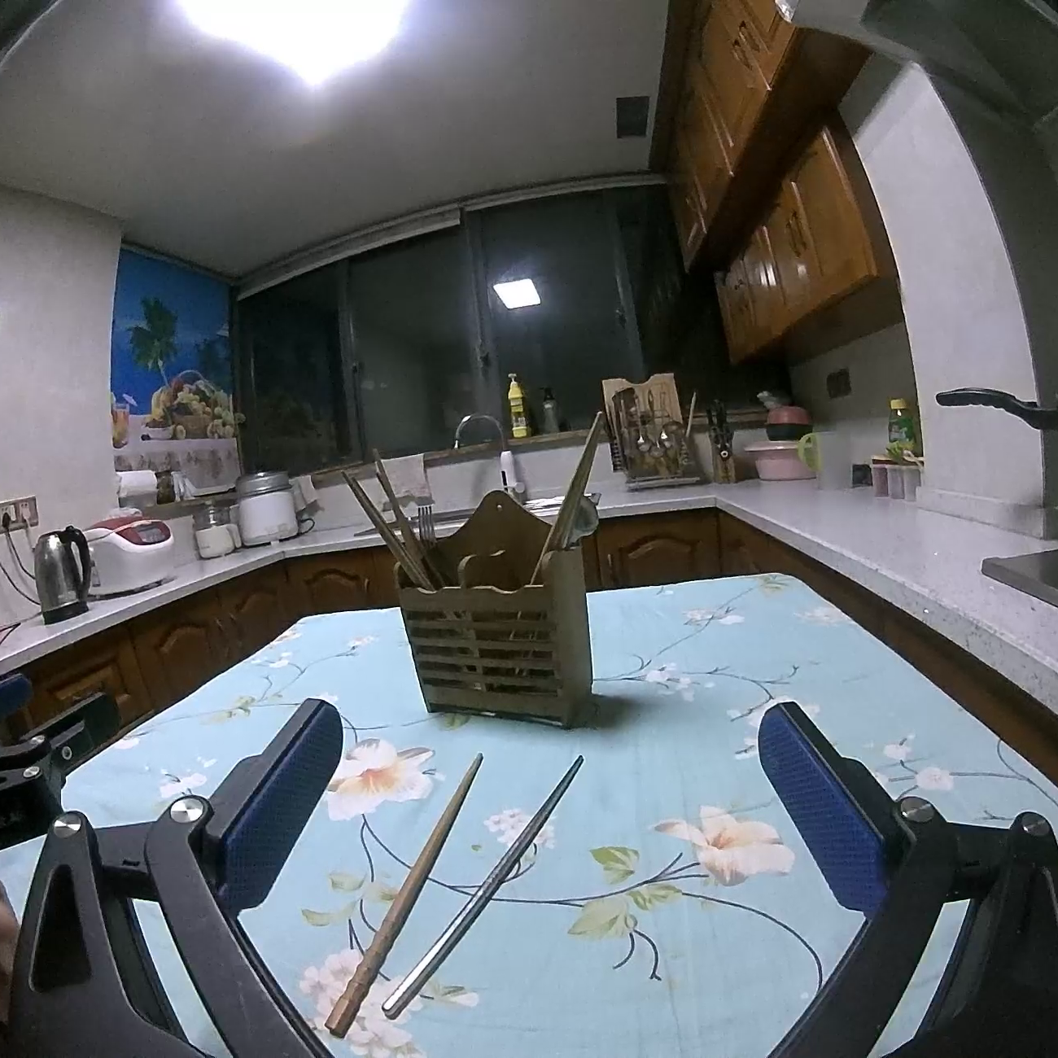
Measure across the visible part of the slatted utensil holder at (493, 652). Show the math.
True span ≈ 15.6 cm
Opposite edges: (403, 620), (586, 605)
Apparent span = √((586 − 403)² + (620 − 605)²) = 184 px
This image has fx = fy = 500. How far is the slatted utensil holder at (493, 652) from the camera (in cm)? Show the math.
Distance = focal length × true span ÷ apparent span = 500 × 15.6 ÷ 184 = 42.4 cm
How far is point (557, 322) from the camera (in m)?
2.006
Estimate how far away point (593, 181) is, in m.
1.819
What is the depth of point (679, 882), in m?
0.202
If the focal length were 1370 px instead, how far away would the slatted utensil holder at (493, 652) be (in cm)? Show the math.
Distance = focal length × true span ÷ apparent span = 1370 × 15.6 ÷ 184 = 116.2 cm
